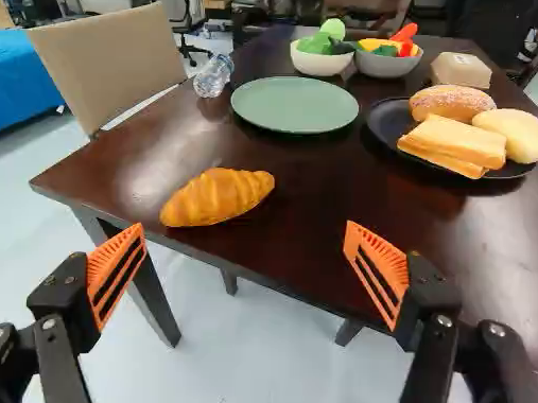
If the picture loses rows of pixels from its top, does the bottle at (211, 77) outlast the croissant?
no
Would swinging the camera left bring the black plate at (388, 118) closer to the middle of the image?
no
